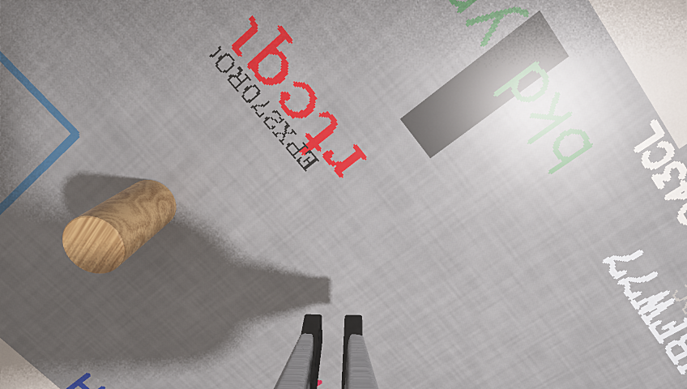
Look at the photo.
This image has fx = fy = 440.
Relative to the camera, the cylinder at 118,226 sits at a depth of 154 millimeters.
Along the camera's viewing axis, the spot at pixel 188,245 is 202 millimeters out.
The distance between the lens and the spot at pixel 325,268 is 202 millimeters.
The camera is separated from the spot at pixel 50,194 by 198 millimeters.
The real-world distance between the cylinder at 118,226 and the spot at pixel 322,162 is approximately 81 millimeters.
The camera sees the spot at pixel 322,162 at a depth of 186 millimeters.
